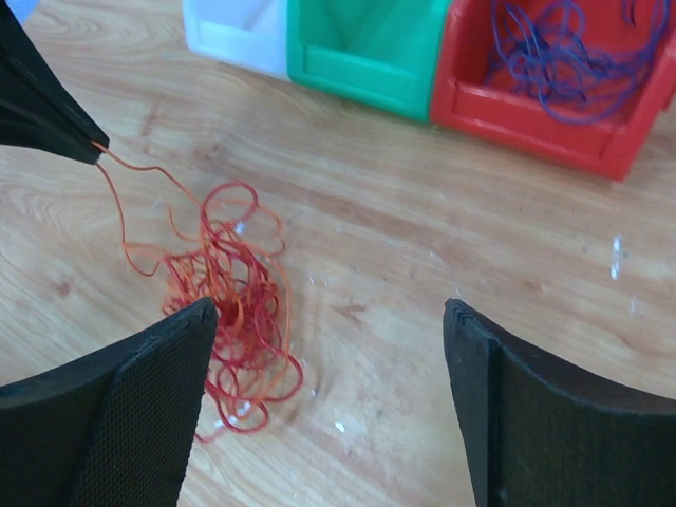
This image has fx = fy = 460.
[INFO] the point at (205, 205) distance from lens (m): 0.369
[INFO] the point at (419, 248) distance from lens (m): 0.294
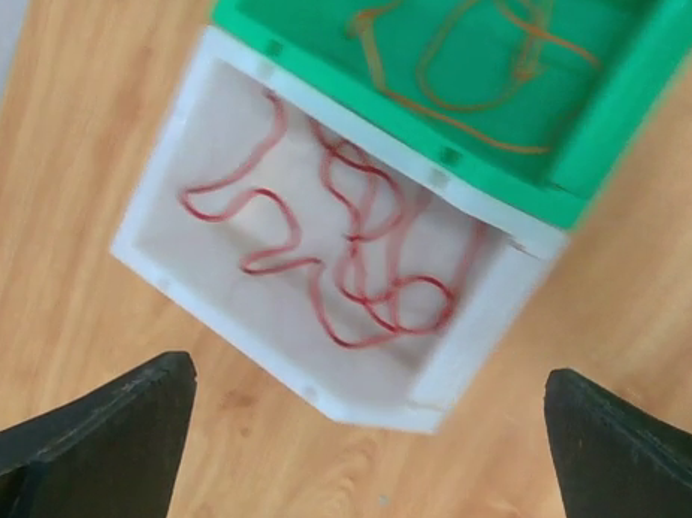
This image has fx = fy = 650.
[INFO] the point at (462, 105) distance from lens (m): 0.324
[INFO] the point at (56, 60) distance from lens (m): 0.419
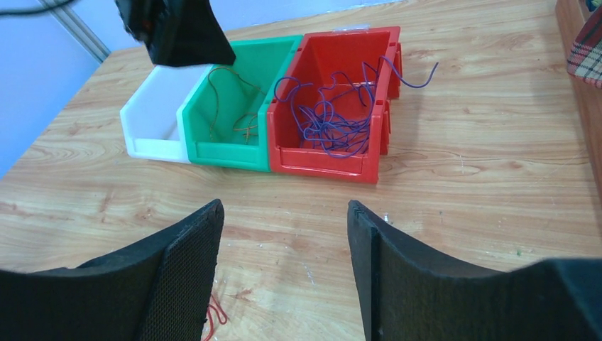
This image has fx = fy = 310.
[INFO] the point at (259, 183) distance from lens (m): 0.379
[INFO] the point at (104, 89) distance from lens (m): 0.672
